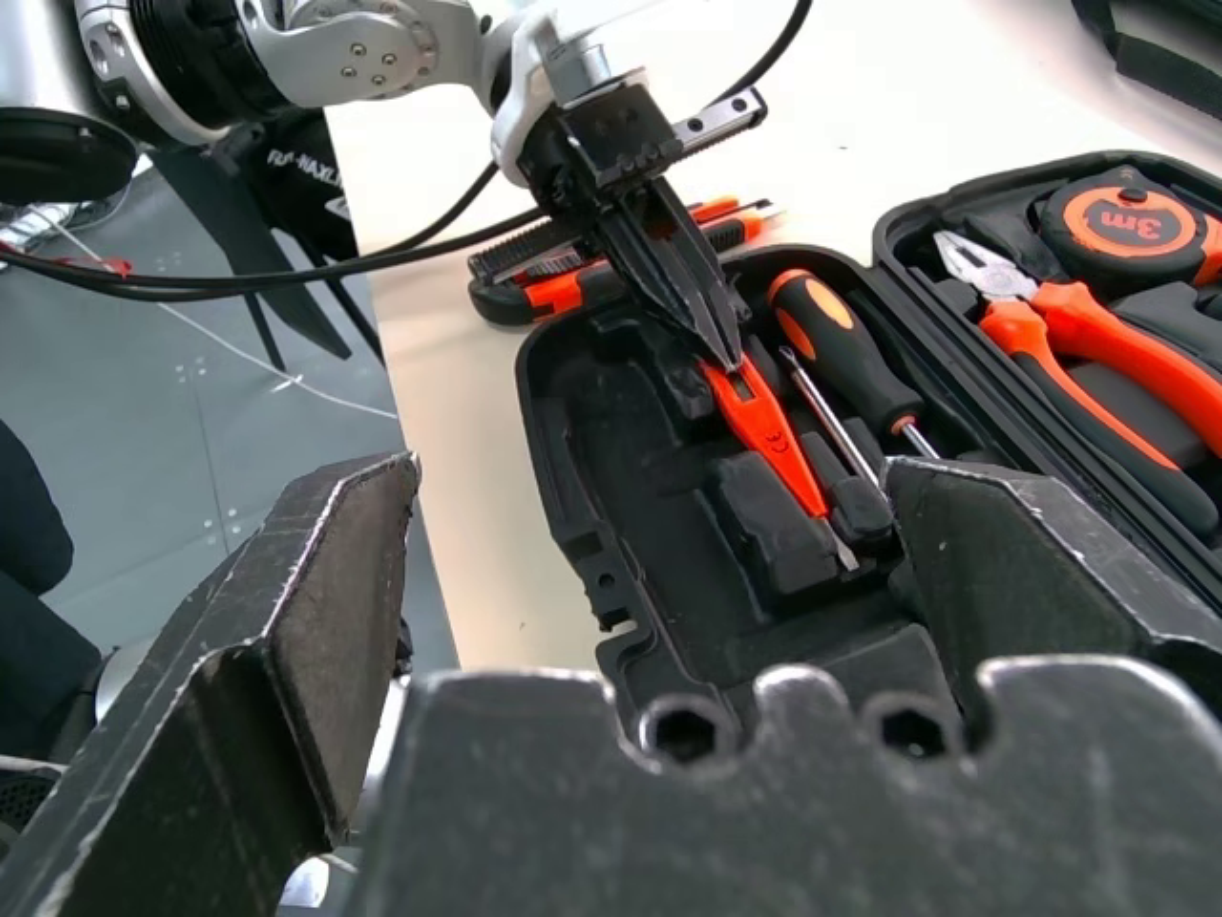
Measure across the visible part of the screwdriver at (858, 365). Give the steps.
Physical size ≈ 2.0 cm
Edge pixels: (835, 386), (878, 349)
Size in pixels = √((878 - 835)² + (386 - 349)²) = 57 px
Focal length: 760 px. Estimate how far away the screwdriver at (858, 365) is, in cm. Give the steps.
Depth = focal length · physical size / size in pixels = 760 · 2.0 / 57 = 26.7 cm
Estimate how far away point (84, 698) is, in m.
0.382
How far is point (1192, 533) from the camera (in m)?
0.209
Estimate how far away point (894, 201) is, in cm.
36.3
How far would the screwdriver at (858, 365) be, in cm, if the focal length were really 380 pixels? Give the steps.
Depth = focal length · physical size / size in pixels = 380 · 2.0 / 57 = 13.3 cm
